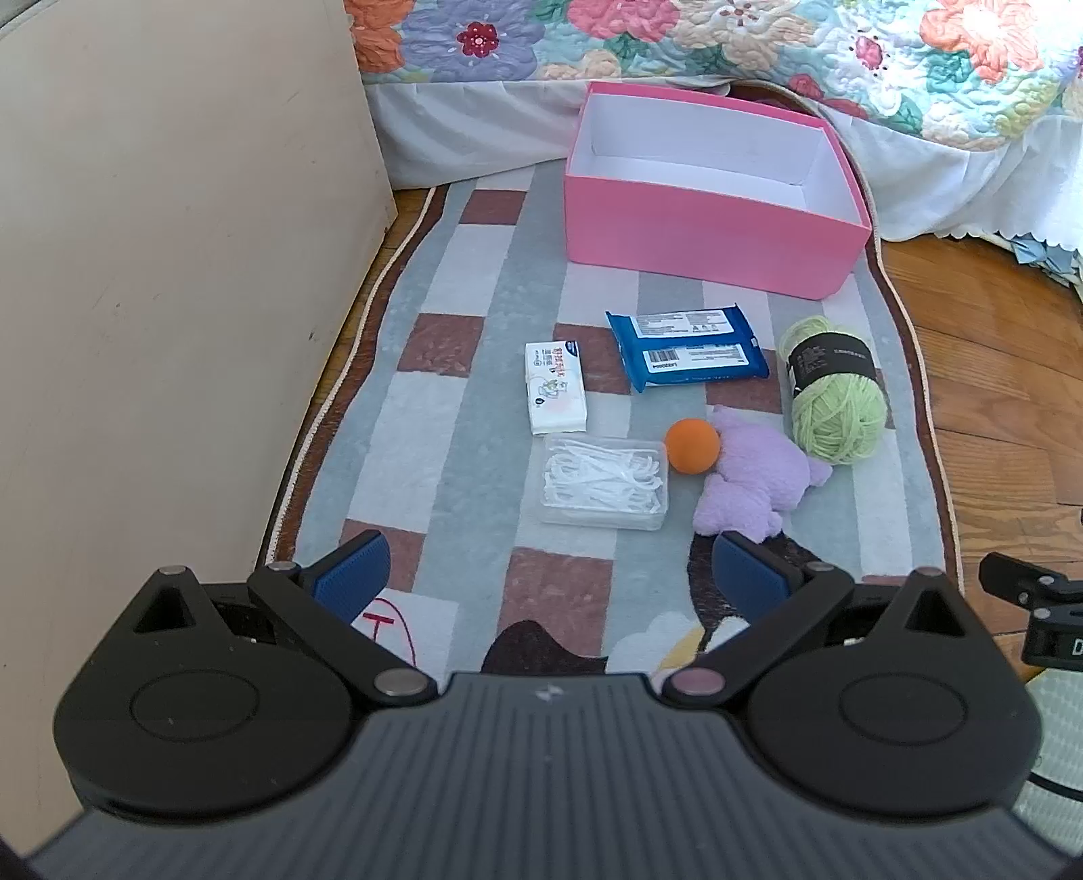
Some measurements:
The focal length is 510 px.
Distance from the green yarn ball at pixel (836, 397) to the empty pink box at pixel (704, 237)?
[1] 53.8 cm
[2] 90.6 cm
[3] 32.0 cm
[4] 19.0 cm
4

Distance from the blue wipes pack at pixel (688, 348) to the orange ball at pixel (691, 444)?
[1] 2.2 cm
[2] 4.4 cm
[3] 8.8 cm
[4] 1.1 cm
3

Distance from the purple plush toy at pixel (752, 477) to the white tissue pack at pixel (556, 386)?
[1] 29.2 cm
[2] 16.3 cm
2

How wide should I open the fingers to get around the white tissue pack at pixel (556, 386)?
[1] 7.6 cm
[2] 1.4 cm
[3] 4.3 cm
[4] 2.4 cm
3

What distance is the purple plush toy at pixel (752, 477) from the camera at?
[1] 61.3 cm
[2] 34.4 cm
2

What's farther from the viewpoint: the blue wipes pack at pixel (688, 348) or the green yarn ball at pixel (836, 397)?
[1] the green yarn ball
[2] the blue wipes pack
2

